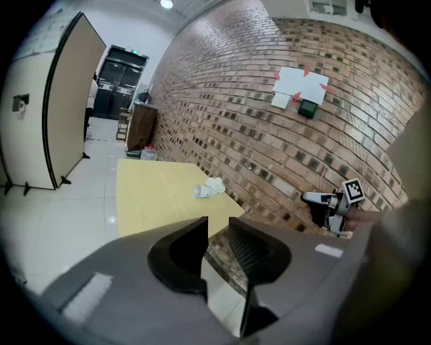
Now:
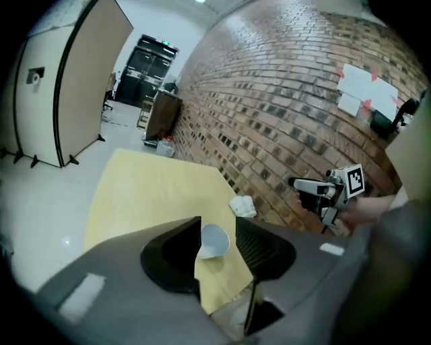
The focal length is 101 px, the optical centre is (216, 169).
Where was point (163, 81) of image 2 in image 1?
[135, 89]
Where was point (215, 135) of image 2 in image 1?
[190, 138]
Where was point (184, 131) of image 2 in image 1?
[164, 138]
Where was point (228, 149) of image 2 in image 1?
[201, 148]
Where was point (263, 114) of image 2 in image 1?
[222, 118]
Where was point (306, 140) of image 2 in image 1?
[250, 133]
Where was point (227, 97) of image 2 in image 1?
[195, 106]
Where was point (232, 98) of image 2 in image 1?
[199, 107]
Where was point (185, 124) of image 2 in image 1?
[163, 132]
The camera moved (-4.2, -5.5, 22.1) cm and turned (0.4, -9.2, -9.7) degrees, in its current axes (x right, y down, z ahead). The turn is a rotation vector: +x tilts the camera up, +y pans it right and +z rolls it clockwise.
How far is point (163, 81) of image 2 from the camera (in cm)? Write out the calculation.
Same point in image 1: (135, 89)
Lens distortion: too large to triangulate
Estimated depth ~ 320.2 cm
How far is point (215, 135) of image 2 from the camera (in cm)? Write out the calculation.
Same point in image 1: (190, 138)
Lens distortion: small
Corrected for the turn = (190, 138) rotated by (-0.4, 9.2, 9.7) degrees = (212, 137)
Parallax in x = 212 - 215 = -3 px, too small to triangulate
Estimated depth ~ 81.6 cm
